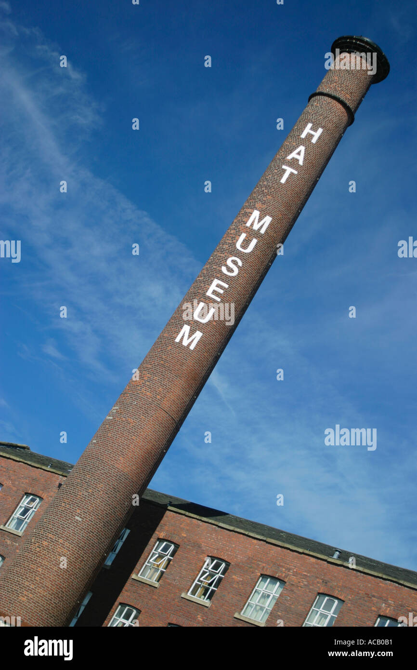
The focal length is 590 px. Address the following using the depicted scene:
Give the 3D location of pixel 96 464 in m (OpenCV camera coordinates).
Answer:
(-3.20, 3.69, 16.92)

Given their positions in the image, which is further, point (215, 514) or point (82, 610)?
point (215, 514)

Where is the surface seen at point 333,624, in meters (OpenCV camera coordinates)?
(3.93, 9.08, 18.56)

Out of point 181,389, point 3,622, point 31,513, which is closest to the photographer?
point 3,622

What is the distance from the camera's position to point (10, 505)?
24109 mm

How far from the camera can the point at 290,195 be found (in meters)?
21.5

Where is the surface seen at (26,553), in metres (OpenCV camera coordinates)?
(-4.88, 5.83, 15.85)

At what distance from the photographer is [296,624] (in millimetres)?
18891

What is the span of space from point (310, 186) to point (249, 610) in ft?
49.7

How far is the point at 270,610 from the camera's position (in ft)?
63.8

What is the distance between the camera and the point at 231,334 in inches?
803

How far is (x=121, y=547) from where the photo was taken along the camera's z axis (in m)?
22.0

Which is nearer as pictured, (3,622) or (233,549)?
(3,622)

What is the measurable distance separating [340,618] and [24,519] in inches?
498

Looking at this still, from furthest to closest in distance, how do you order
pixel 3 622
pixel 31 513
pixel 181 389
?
pixel 31 513
pixel 181 389
pixel 3 622

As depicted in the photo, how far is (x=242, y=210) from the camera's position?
21.6 m

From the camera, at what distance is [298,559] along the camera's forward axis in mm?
20125

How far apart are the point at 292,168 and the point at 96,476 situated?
13.0m

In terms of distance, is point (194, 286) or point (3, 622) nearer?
point (3, 622)

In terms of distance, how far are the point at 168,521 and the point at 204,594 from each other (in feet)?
10.1
